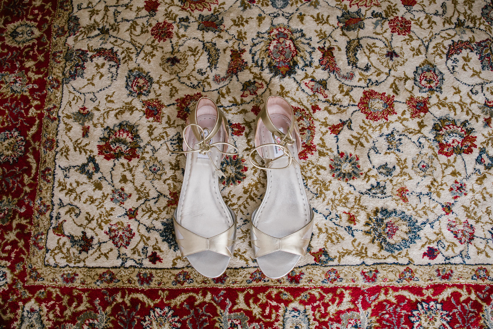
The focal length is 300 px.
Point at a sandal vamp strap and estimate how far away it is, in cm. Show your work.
Location: (203, 242)
Edge pixels: (176, 239), (234, 242)
Size in the image = √((234 − 176)² + (242 − 239)²) = 58 px
True size ≈ 7.7 cm
Depth = focal length × true size / size in the image = 300 × 7.7 / 58 = 39.8 cm
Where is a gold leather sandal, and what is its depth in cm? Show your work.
Location: (281, 192)
Edge pixels: (278, 96), (281, 276)
Size in the image = √((281 − 278)² + (276 − 96)²) = 180 px
True size ≈ 25.5 cm
Depth = focal length × true size / size in the image = 300 × 25.5 / 180 = 42.5 cm
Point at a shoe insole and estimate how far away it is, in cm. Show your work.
Location: (203, 201)
Edge pixels: (200, 116), (208, 276)
Size in the image = √((208 − 200)² + (276 − 116)²) = 160 px
True size ≈ 22.9 cm
Depth = focal length × true size / size in the image = 300 × 22.9 / 160 = 42.9 cm
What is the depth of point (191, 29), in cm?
49.0
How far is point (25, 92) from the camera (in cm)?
48.1
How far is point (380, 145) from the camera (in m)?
0.457
